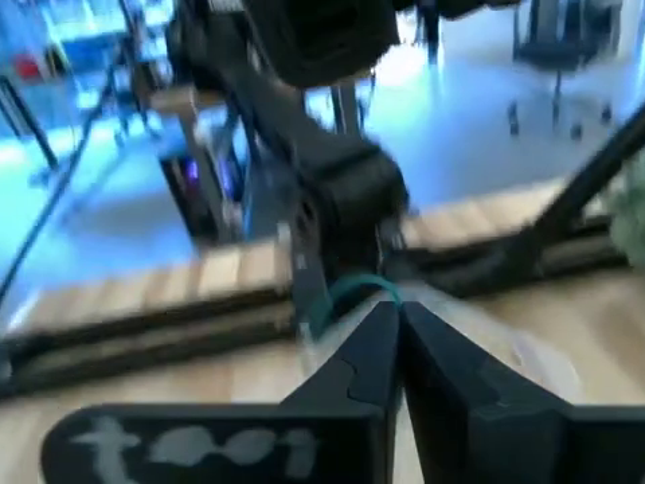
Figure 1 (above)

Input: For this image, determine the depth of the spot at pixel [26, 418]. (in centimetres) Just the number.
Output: 39
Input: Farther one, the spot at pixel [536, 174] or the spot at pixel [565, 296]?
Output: spot at pixel [536, 174]
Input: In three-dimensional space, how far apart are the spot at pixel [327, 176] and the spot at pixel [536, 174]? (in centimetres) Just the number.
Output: 243
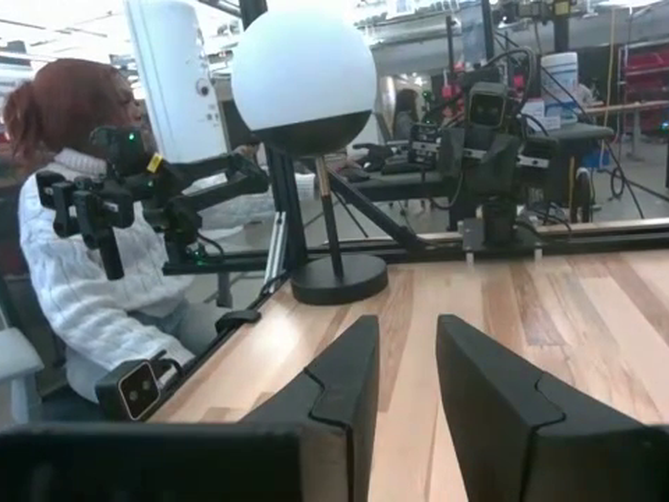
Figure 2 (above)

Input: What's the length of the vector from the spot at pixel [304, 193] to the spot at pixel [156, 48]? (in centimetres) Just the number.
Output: 360
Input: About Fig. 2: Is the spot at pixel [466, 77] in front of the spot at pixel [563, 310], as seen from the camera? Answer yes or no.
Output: No.
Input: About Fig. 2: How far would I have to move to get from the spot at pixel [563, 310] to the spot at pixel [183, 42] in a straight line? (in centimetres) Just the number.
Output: 409
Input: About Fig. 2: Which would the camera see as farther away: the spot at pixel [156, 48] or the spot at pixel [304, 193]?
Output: spot at pixel [156, 48]
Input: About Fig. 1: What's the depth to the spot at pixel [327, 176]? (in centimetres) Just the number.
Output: 33
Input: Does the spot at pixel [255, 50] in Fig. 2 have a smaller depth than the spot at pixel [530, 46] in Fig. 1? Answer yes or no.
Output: Yes.
